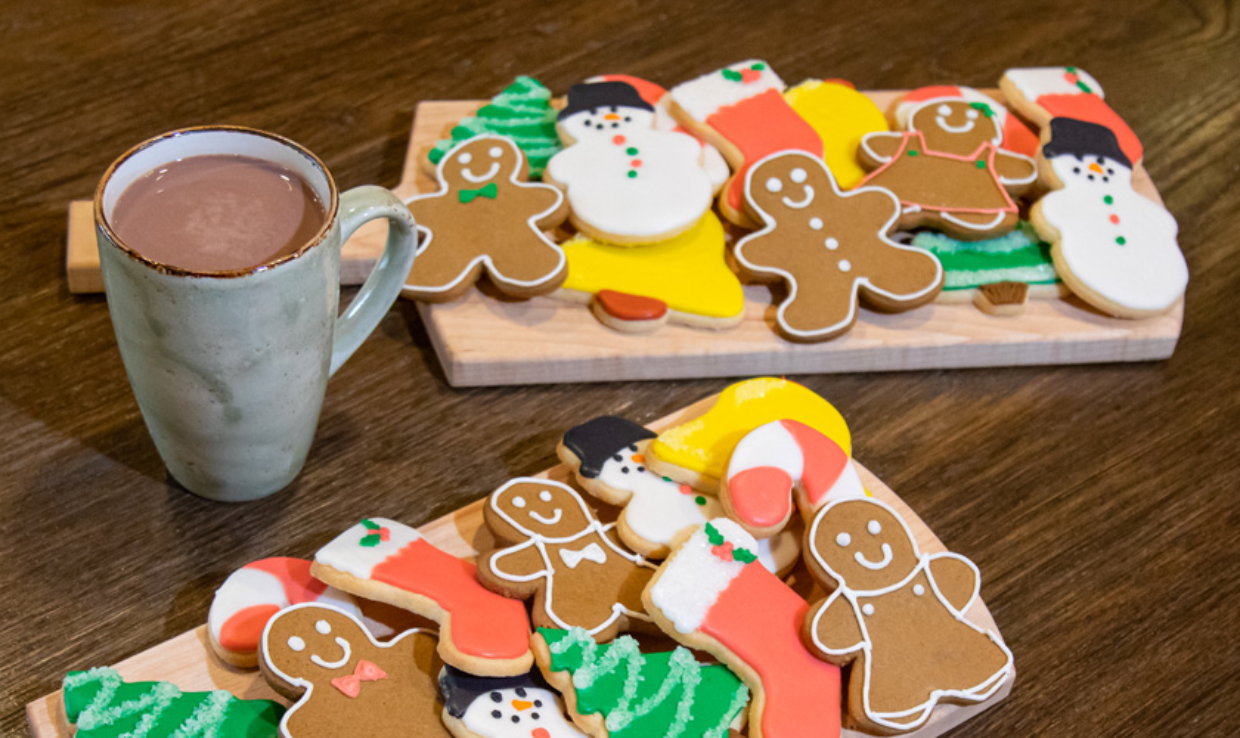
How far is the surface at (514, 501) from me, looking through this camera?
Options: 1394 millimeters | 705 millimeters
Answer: 705 millimeters
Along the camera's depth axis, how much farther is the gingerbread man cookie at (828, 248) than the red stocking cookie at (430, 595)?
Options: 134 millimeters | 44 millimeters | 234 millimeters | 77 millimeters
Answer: 134 millimeters
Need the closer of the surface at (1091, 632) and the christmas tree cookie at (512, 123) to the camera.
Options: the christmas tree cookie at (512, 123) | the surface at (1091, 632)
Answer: the surface at (1091, 632)
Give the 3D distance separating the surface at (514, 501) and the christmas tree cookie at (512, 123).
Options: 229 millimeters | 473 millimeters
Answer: 229 millimeters
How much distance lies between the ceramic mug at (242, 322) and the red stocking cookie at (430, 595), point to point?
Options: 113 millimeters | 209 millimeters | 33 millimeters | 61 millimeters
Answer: 113 millimeters
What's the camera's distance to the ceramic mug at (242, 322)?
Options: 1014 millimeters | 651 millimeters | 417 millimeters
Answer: 651 millimeters
